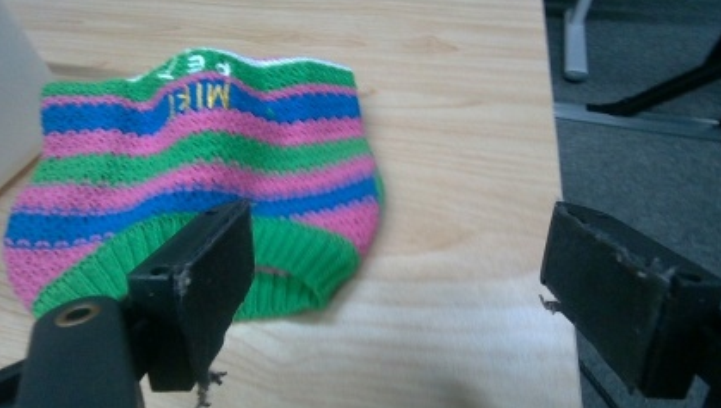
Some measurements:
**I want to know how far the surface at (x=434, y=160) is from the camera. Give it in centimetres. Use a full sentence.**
Looking through the camera, the surface at (x=434, y=160) is about 19.9 centimetres away.

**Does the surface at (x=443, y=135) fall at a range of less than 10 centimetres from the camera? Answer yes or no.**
no

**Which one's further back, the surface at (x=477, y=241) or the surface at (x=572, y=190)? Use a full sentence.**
Out of the surface at (x=477, y=241) and the surface at (x=572, y=190), the one further from the camera is the surface at (x=572, y=190).

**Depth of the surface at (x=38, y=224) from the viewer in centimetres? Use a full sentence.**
The surface at (x=38, y=224) has a depth from the camera of 15.8 centimetres.

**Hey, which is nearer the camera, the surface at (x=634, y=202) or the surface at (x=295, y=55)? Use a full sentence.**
Looking at the surface at (x=634, y=202) and the surface at (x=295, y=55), what sits nearer the lens is the surface at (x=295, y=55).

